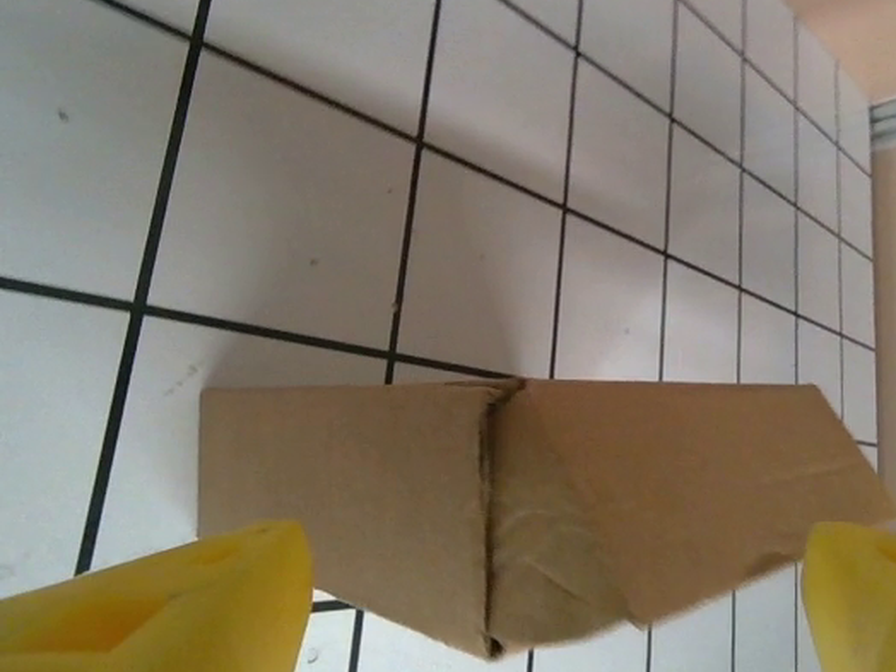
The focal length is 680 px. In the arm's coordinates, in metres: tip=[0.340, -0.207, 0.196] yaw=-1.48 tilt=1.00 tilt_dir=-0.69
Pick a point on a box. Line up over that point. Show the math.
Box: pixel (513, 500)
Spot straight below the gripper: (127, 479)
Gap right in the picture ≈ 0.022 m
Gap up in the picture ≈ 0.004 m
Picture right, in the arm's axes = (cos(yaw), sin(yaw)) = (cos(-1.48), sin(-1.48)) = (0.091, -0.996)
Picture up, in the arm's axes = (-sin(yaw), cos(yaw)) = (0.996, 0.091)
Move = gap right × picture right + gap up × picture up = 0.022 × (0.091, -0.996) + 0.004 × (0.996, 0.091) = (0.006, -0.022) m
Target = tip + move = (0.340, -0.207) + (0.006, -0.022) = (0.346, -0.229) m
Length of the move = √(0.006² + (-0.022)²) = 0.023 m
Lined up already (within 0.02 m)? 0.023 ≥ 0.02, so no
